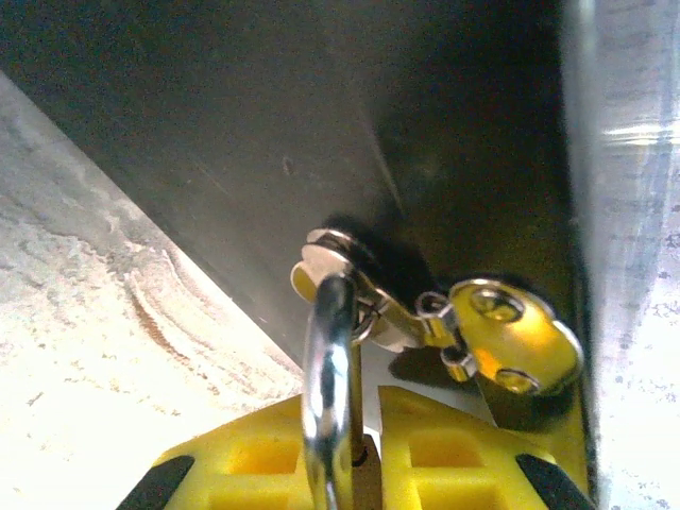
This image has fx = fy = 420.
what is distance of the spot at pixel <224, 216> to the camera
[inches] About 3.1 in
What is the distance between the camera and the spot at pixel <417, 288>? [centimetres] About 6.7 cm
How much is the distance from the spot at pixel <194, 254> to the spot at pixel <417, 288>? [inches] About 2.2 in
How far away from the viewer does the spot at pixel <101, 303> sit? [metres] About 0.086 m
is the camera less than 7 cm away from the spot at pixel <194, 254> No
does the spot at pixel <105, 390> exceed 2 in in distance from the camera Yes
